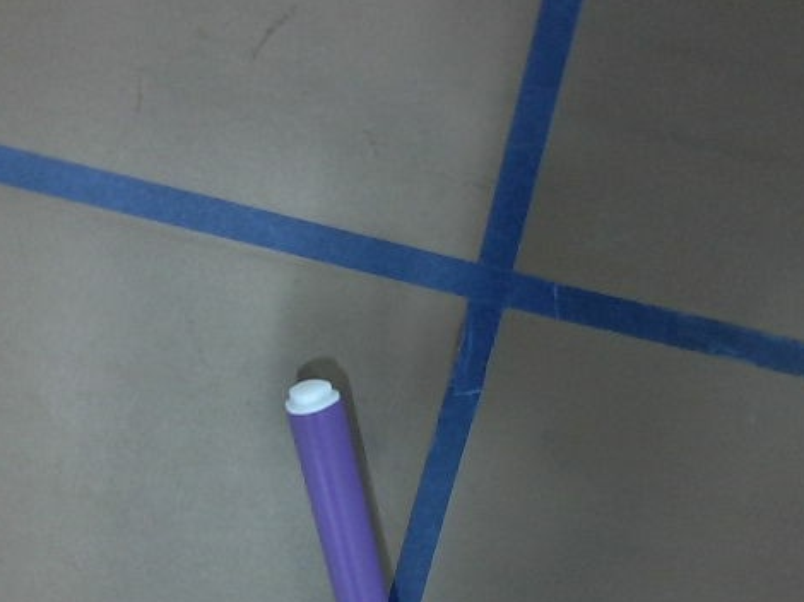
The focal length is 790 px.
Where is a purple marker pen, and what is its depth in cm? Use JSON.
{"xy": [317, 411], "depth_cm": 21.4}
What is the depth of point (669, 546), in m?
0.24
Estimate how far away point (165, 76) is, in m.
0.20
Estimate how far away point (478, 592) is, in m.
0.24
